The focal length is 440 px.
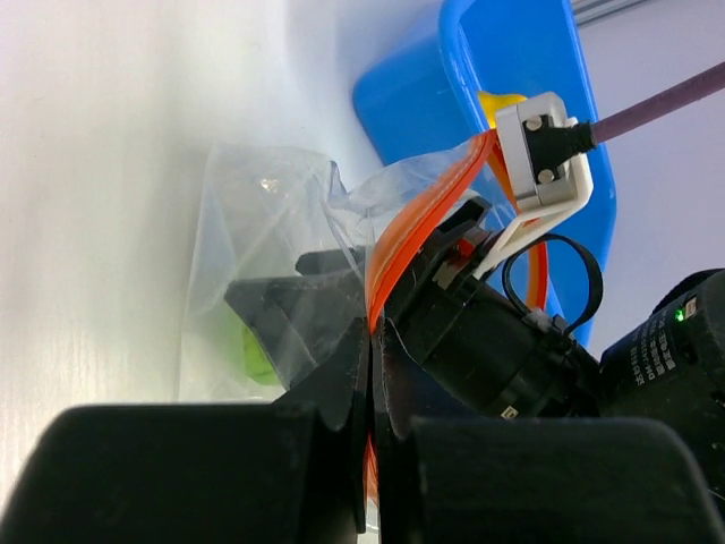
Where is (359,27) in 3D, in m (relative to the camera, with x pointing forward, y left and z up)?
(0.417, 0.008, 0.232)

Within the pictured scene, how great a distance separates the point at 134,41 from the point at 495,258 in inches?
9.70

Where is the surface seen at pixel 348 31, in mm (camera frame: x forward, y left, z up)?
(404, 18, 222)

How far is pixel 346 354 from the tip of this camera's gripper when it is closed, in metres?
0.041

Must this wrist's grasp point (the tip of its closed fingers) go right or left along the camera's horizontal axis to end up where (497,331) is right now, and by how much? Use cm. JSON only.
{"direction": "right", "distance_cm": 5.2}

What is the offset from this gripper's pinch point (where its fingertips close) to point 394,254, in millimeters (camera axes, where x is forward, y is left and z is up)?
(4, -8, 25)

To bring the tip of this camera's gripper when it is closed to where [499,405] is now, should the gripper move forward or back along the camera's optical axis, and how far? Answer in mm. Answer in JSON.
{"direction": "forward", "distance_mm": 29}

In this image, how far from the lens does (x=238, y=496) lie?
3.0 cm

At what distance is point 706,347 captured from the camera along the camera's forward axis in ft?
0.398

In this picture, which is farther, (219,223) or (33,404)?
(219,223)

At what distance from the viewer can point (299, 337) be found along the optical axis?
0.201 m

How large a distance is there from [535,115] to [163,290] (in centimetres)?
22.6

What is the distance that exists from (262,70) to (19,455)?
0.282 meters

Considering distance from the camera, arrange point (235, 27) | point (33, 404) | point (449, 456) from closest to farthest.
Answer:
point (449, 456), point (33, 404), point (235, 27)

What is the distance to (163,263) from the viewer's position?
27.0 centimetres

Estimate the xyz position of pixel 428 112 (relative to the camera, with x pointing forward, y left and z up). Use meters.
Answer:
(0.353, -0.048, 0.128)

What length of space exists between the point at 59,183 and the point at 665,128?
730 millimetres

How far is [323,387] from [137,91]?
0.252m

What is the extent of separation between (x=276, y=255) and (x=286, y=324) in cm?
13.7

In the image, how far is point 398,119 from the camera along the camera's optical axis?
14.93 inches

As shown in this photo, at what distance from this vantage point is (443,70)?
1.039ft

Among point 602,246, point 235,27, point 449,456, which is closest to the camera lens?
point 449,456

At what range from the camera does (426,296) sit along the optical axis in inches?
7.09

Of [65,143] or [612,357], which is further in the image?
[65,143]

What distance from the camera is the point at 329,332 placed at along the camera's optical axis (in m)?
0.192

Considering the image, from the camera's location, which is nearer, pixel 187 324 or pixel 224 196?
pixel 187 324

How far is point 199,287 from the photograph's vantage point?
0.941 ft
